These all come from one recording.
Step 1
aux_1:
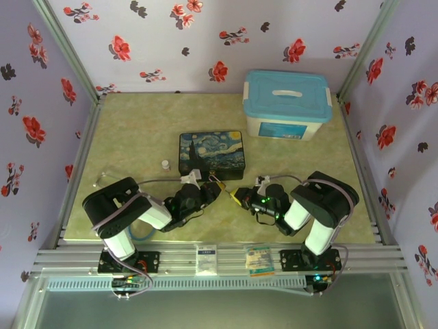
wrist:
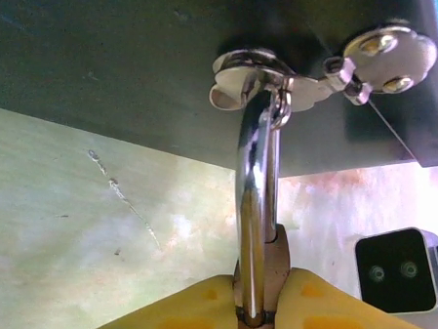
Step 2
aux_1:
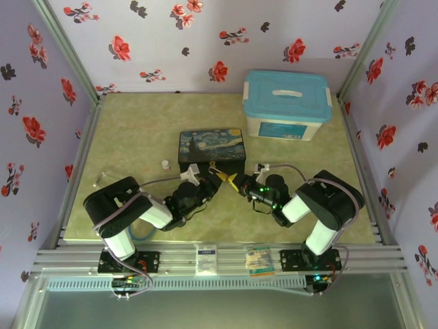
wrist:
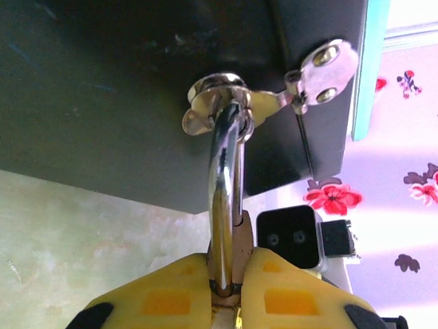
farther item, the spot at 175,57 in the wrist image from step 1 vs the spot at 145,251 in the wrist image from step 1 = The spot at 145,251 in the wrist image from step 1.
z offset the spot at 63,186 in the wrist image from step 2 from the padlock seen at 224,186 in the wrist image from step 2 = 81 mm.
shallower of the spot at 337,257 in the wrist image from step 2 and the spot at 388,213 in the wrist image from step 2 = The spot at 337,257 in the wrist image from step 2.
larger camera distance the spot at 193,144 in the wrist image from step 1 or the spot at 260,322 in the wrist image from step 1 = The spot at 193,144 in the wrist image from step 1.
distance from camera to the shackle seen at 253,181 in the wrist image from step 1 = 68 mm.
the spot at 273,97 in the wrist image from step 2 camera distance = 79 mm.
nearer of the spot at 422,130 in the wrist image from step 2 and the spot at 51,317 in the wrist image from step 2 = The spot at 51,317 in the wrist image from step 2.
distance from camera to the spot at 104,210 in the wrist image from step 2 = 177 mm.
